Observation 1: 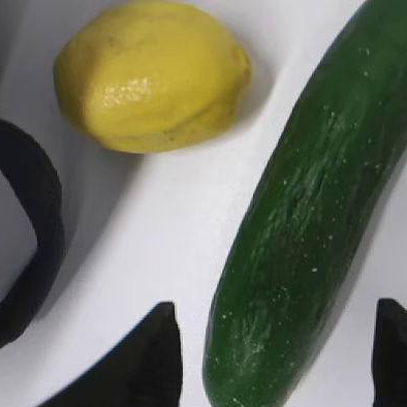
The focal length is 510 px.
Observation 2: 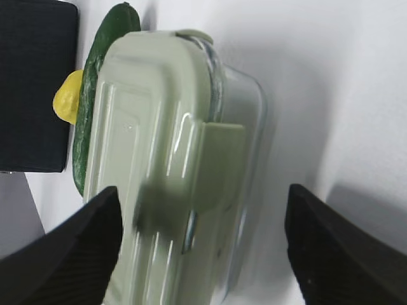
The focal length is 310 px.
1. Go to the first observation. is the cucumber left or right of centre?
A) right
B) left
A)
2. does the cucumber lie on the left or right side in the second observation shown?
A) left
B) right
A)
